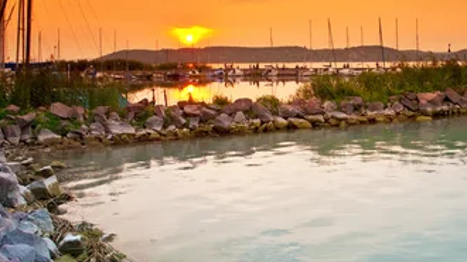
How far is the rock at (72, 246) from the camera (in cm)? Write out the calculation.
Opposite edges: (58, 245), (84, 245)
Real span ≈ 26.1 cm
Span in the image = 84 − 58 = 26 px
Focal length ≈ 690 px
Distance = focal length × real span / span in the image = 690 × 26.1 / 26 = 692.7 cm
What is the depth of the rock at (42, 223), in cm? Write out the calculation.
Opposite edges: (29, 211), (53, 234)
Real span ≈ 36.0 cm
Span in the image = √((53 − 29)² + (234 − 211)²) = 33 px
Distance = focal length × real span / span in the image = 690 × 36.0 / 33 = 752.7 cm
